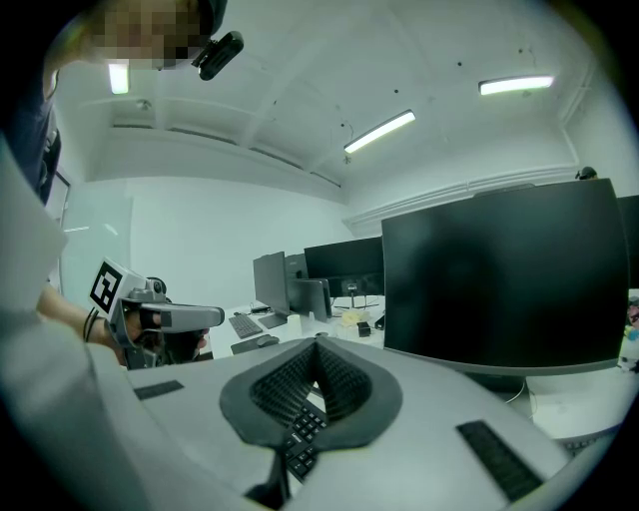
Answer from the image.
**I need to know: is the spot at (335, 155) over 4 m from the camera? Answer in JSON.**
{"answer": false}

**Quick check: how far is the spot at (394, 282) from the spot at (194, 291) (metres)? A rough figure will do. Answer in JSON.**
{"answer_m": 2.1}

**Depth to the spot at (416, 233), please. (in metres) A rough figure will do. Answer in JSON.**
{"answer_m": 0.3}

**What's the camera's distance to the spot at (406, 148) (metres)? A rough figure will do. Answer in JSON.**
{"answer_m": 2.5}

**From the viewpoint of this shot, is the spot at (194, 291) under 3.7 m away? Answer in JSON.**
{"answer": true}

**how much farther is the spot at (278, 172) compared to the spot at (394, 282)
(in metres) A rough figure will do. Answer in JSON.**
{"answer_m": 2.3}

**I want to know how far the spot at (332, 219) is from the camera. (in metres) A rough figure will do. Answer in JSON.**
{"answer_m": 3.5}

